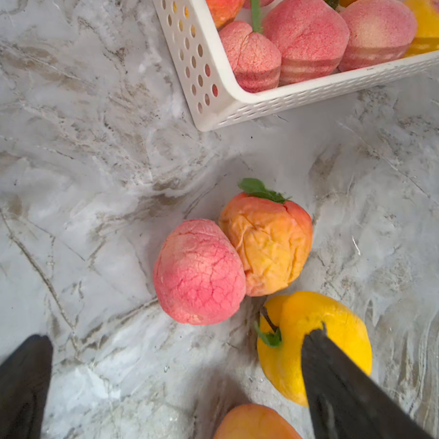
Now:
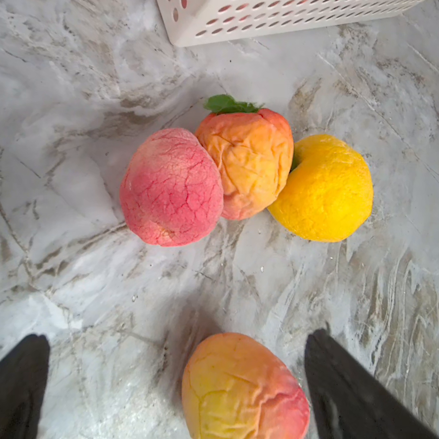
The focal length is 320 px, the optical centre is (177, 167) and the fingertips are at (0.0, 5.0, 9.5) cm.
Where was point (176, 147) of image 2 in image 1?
[201, 245]
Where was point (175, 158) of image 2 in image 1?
[200, 256]
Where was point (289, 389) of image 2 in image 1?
out of view
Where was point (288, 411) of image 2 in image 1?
out of view
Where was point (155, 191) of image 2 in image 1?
[184, 288]
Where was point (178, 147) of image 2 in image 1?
[203, 244]
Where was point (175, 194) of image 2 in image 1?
[201, 290]
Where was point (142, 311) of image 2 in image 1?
[174, 381]
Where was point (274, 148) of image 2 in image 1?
[292, 240]
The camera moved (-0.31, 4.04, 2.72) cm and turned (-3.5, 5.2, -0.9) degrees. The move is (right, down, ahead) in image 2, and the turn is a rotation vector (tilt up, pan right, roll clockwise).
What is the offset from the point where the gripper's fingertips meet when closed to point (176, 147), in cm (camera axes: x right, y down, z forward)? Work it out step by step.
Same point in image 1: (201, 245)
Lens distortion: small, but non-square pixels can throw off triangulation
Estimated depth ≈ 17.2 cm
Right of the camera = (x - centre x) × depth / focal length = (176 - 177) × 17.2 / 320 = -0.1 cm
Down from the camera = (y - centre y) × depth / focal length = (147 - 167) × 17.2 / 320 = -1.1 cm
Offset = (right, down, depth) - fingertips = (-0.1, -1.1, 17.2) - (0.0, 5.0, 9.5) = (-0.1, -6.1, 7.7) cm
Between the fingers? no
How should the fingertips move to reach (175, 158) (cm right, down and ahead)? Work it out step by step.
Same point in image 1: (200, 256)
Lens distortion: small, but non-square pixels can throw off triangulation
Estimated depth ≈ 16.8 cm
Right of the camera = (x - centre x) × depth / focal length = (175 - 177) × 16.8 / 320 = -0.1 cm
Down from the camera = (y - centre y) × depth / focal length = (158 - 167) × 16.8 / 320 = -0.5 cm
Offset = (right, down, depth) - fingertips = (-0.1, -0.5, 16.8) - (0.0, 5.0, 9.5) = (-0.1, -5.5, 7.3) cm
Between the fingers? no
